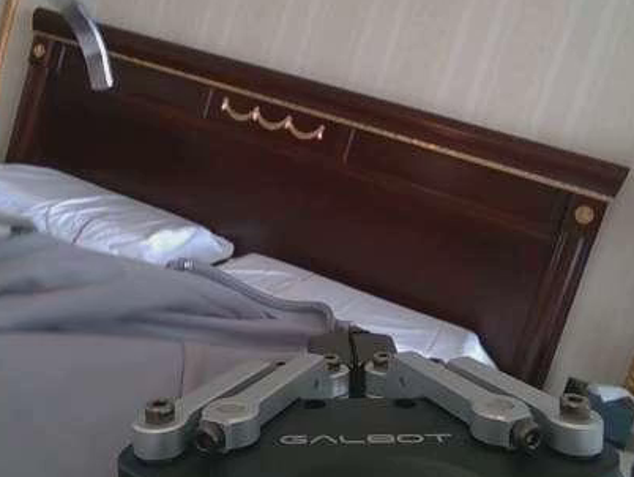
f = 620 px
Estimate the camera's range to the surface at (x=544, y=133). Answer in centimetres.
166.8 cm
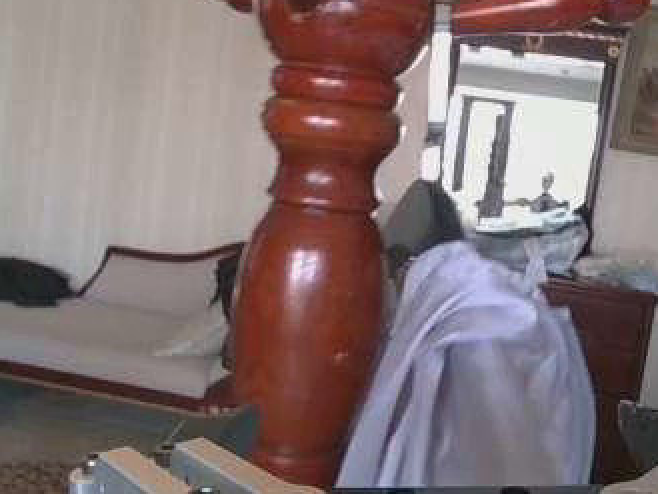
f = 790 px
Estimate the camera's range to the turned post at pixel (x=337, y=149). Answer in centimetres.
38.0 cm
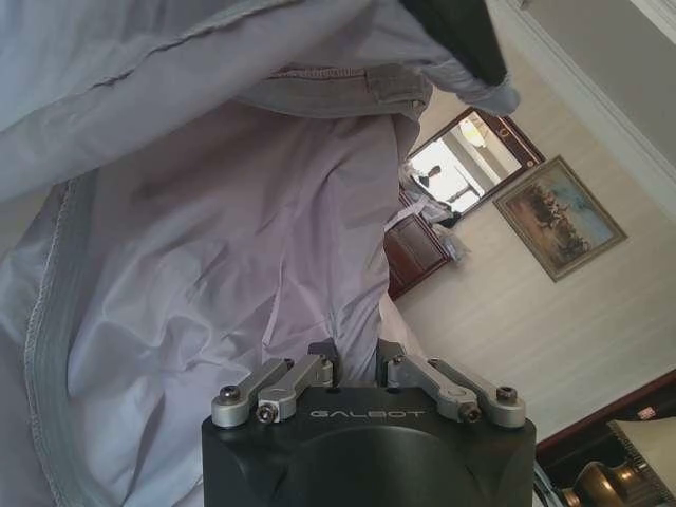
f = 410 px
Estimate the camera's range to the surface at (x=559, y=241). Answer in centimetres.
327.9 cm
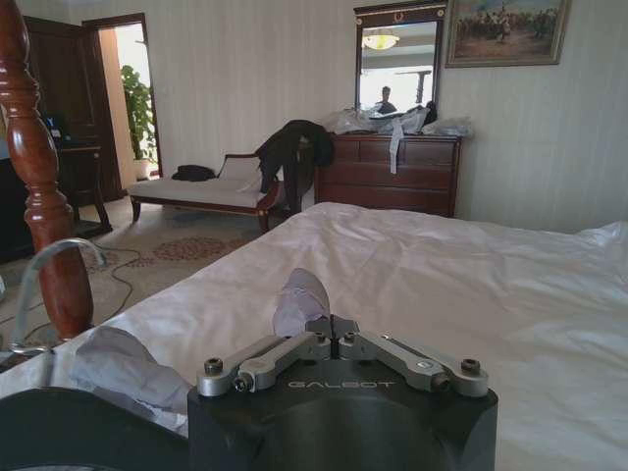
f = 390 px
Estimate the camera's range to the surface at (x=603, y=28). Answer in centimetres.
270.9 cm
